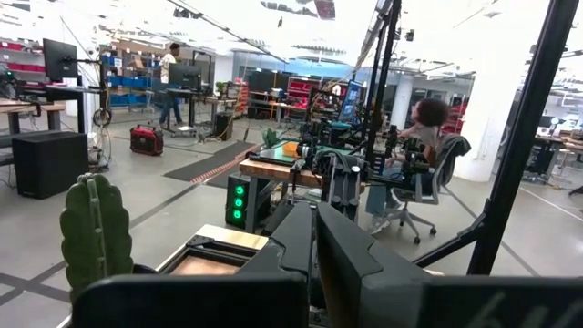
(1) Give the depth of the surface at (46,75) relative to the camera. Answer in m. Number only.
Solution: 3.31
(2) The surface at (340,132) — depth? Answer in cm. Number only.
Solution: 290
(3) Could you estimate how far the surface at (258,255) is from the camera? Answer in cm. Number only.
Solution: 7
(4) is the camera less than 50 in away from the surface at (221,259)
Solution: yes
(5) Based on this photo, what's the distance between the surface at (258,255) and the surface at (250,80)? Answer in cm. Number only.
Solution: 587
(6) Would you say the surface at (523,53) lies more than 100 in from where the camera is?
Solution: yes
